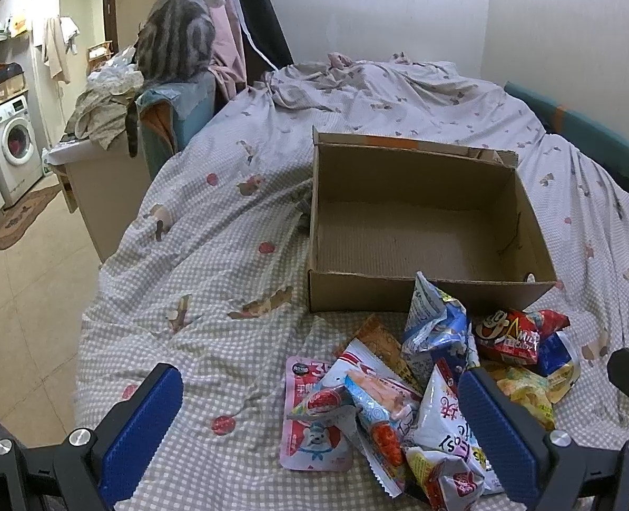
| the point at (248,15) distance from viewpoint (centimetres) | 109.1 |
| the point at (465,19) distance from viewpoint (centimetres) | 136.5 |
| the point at (337,226) distance from viewpoint (centimetres) | 44.3 |
| the point at (275,198) distance from viewpoint (centimetres) | 52.8 |
| the point at (340,449) distance from viewpoint (centimetres) | 23.3 |
